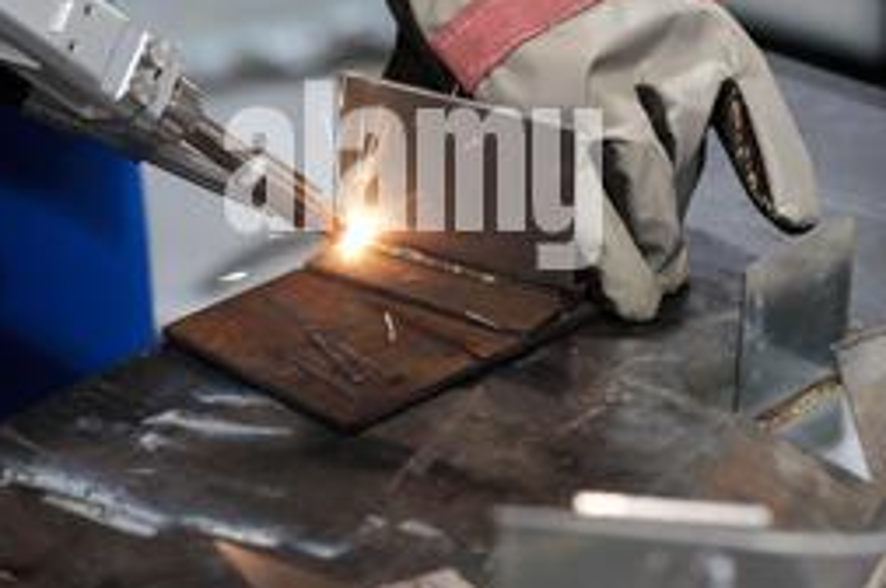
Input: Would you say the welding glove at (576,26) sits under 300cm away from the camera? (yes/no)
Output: Yes
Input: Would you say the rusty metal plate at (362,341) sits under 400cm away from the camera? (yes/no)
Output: Yes
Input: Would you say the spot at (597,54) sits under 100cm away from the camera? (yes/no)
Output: No
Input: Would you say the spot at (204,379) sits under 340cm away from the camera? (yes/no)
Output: Yes
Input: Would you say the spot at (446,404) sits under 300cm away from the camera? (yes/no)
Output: Yes
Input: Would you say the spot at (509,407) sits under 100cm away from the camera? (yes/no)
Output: No
